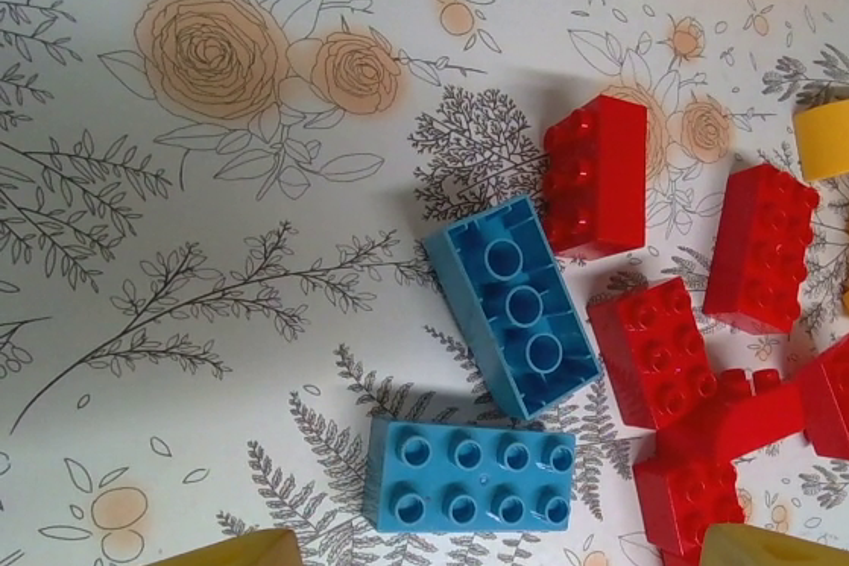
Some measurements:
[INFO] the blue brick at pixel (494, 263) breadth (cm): 3.5
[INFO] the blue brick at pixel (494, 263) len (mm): 63
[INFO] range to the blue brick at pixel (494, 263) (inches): 7.4
